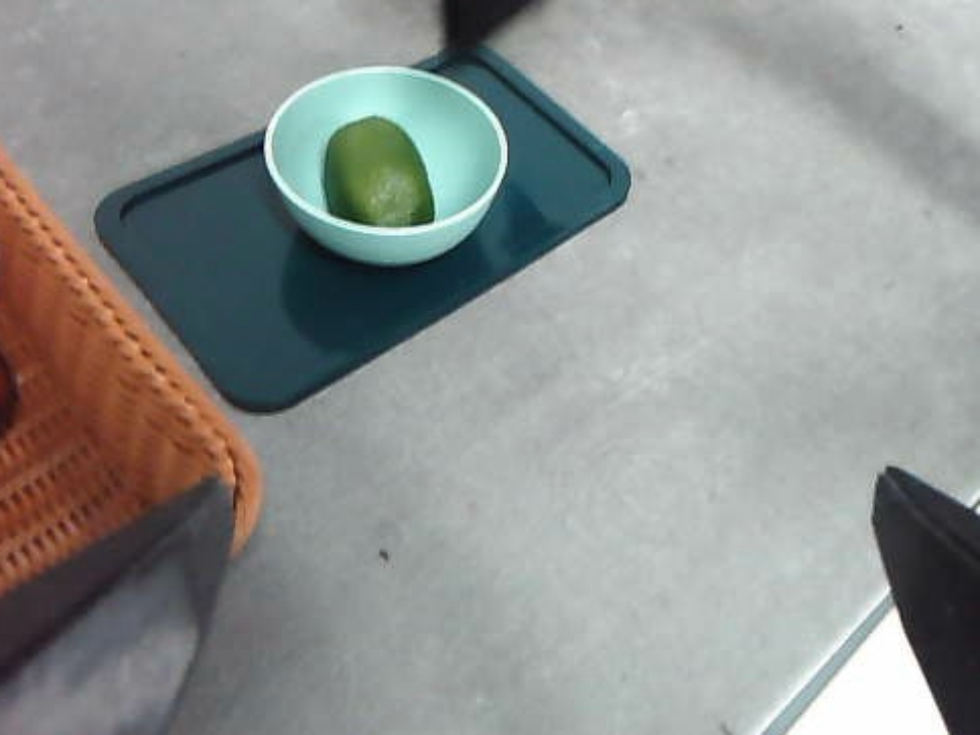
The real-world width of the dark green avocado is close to 51 mm.
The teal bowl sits 500 mm from the camera.
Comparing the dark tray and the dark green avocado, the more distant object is the dark tray.
